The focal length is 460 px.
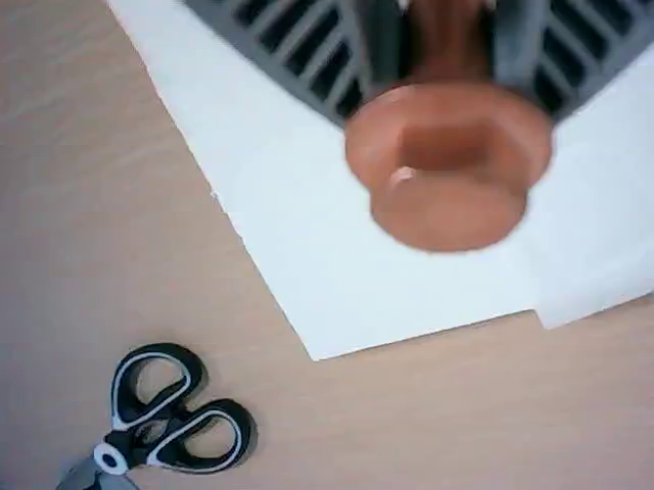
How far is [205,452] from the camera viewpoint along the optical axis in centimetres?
27.2

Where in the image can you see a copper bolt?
[445,164]

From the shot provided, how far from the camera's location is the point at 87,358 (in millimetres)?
274

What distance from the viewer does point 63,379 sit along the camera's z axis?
0.28 m

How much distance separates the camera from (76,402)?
0.28 metres

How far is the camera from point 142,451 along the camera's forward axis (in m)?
0.26

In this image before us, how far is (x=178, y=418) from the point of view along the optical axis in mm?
260

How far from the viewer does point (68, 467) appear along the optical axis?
0.885 feet

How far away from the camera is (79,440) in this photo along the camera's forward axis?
27.5 cm
